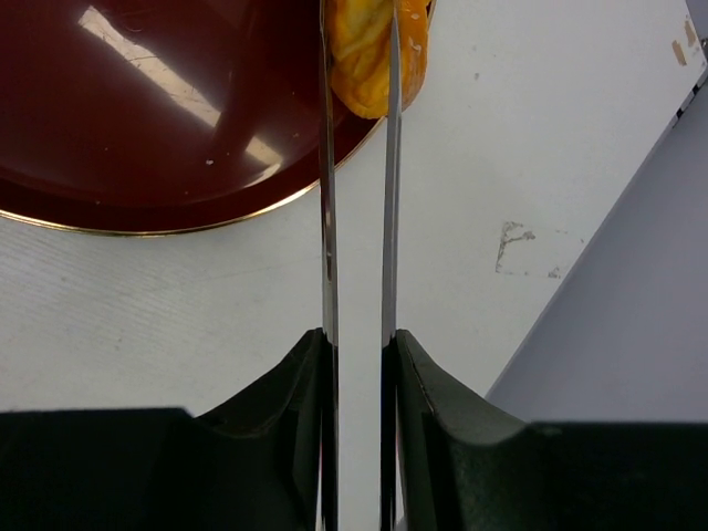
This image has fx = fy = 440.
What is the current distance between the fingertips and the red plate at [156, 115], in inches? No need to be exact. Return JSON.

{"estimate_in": 6}

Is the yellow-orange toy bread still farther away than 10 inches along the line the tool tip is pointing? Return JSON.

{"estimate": false}

